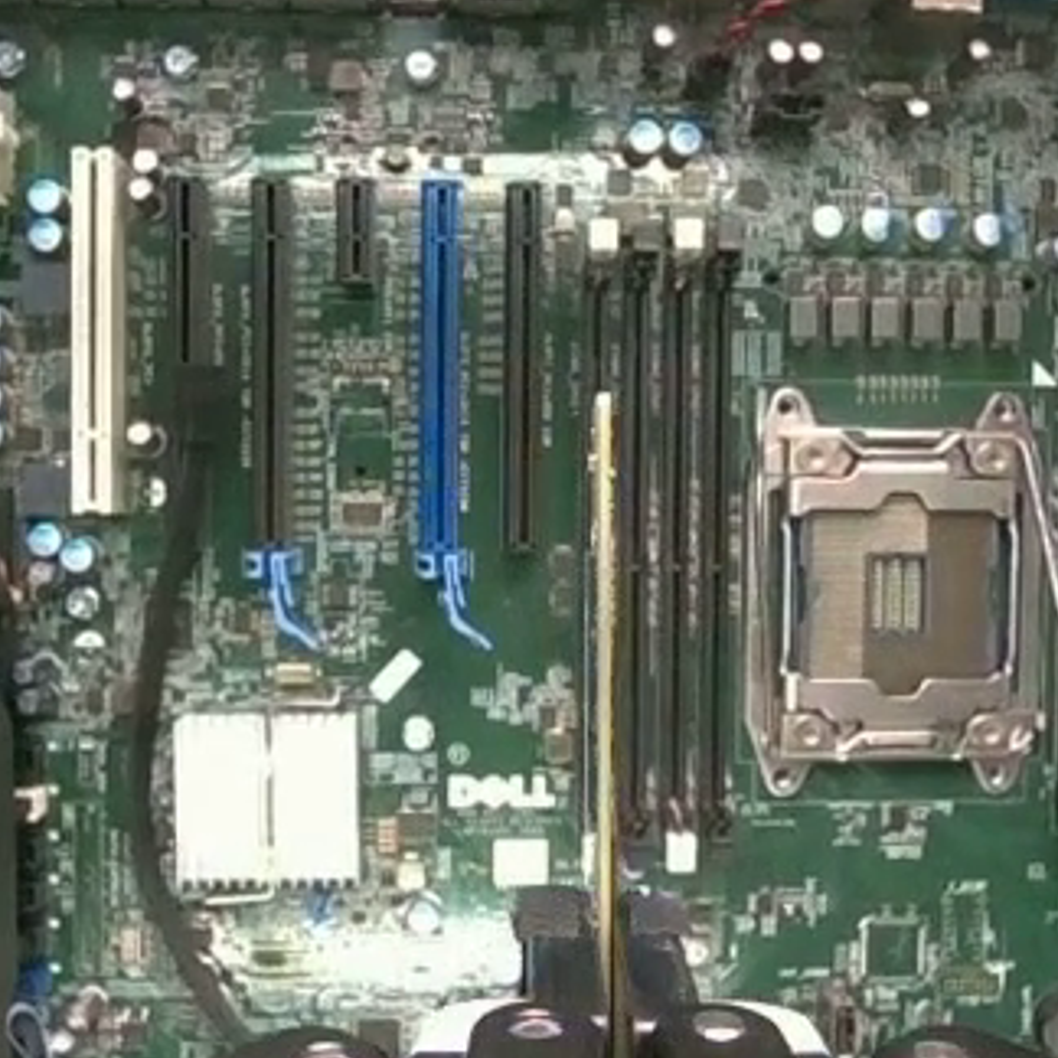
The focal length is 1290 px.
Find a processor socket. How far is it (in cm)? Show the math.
Location: (893, 566)
Edges: (893, 429), (893, 759)
Apparent span = 759 - 429 = 330 px
Actual span ≈ 8.4 cm
Distance = focal length · actual span / apparent span = 1290 · 8.4 / 330 = 32.8 cm
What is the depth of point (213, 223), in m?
0.315
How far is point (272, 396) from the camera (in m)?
0.314
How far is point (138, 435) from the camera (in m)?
0.306
